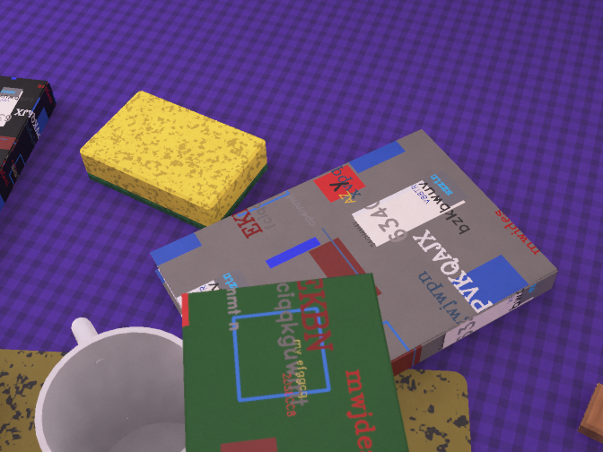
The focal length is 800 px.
3D distance between the mug at (117, 417) and the sponge at (175, 160) (mm)	189
3D distance between the box at (291, 395) and pixel (537, 333) (mm)	280
3D distance between pixel (319, 328) and pixel (320, 17) (mm)	471
3D distance between pixel (582, 45) and pixel (187, 155) (mm)	339
3D distance between pixel (51, 277) and pixel (450, 338) (mm)	258
the sponge at (175, 160) range from camera (mm)	546
